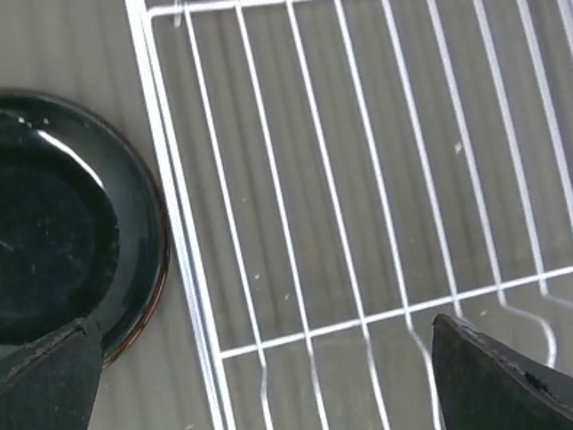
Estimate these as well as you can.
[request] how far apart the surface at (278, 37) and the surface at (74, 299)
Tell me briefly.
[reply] About 195 mm.
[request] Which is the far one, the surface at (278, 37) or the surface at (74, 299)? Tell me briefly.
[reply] The surface at (278, 37) sits farther back.
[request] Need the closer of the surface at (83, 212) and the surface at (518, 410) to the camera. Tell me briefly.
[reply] The surface at (518, 410) is nearer.
